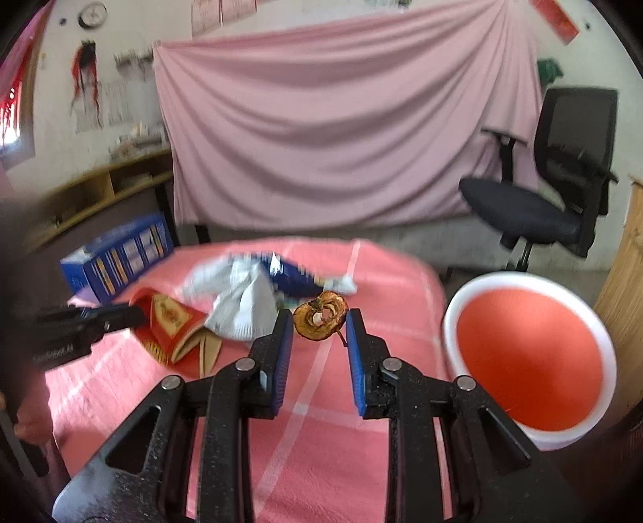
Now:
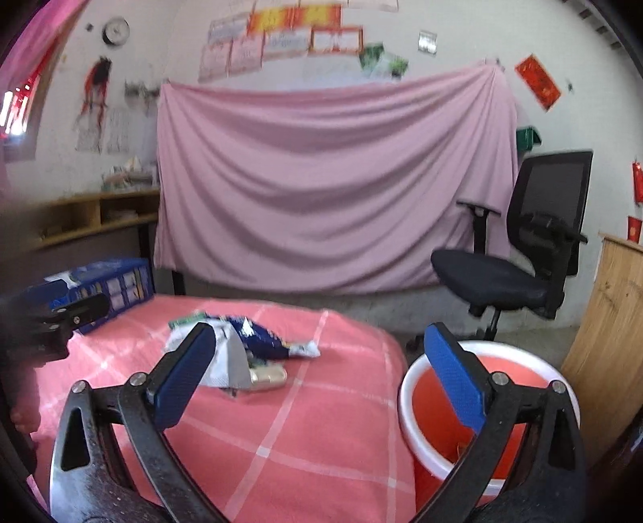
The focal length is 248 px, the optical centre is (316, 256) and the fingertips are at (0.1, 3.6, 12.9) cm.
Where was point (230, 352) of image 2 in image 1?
[255, 297]
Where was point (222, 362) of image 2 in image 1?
[246, 308]
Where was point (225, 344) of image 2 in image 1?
[250, 288]
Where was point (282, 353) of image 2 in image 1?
[315, 290]
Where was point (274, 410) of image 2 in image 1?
[309, 359]
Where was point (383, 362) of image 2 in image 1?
[424, 294]
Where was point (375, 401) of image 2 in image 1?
[418, 339]
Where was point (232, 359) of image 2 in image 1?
[257, 305]
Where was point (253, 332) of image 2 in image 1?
[283, 270]
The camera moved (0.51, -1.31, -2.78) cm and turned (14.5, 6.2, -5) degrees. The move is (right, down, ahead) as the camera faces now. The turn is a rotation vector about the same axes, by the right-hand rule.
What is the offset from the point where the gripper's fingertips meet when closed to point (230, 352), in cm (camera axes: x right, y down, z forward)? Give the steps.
Same point in image 1: (255, 297)
Lens distortion: too large to triangulate
Depth ≈ 20.9 cm
Right of the camera ≈ -8.1 cm
Down from the camera ≈ 9.0 cm
Offset = (right, down, depth) − fingertips = (-8.1, 9.0, 20.9) − (0.1, 3.6, 12.9) = (-8.2, 5.4, 8.0) cm
Between the fingers? no
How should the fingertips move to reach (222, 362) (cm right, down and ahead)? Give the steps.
Same point in image 1: (246, 308)
Lens distortion: too large to triangulate
Depth ≈ 19.9 cm
Right of the camera ≈ -8.6 cm
Down from the camera ≈ 9.6 cm
Offset = (right, down, depth) − fingertips = (-8.6, 9.6, 19.9) − (0.1, 3.6, 12.9) = (-8.7, 6.0, 7.0) cm
Between the fingers? no
